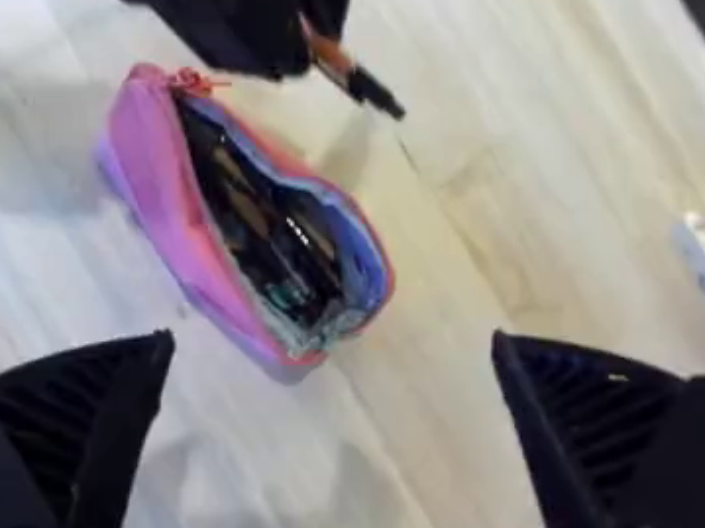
between point x=596, y=291 and point x=203, y=214 which is further from camera

Point x=596, y=291

Give me the depth of point x=476, y=144.

About 58.2 cm

What distance separates point x=619, y=150 from the camera?

About 61.8 cm

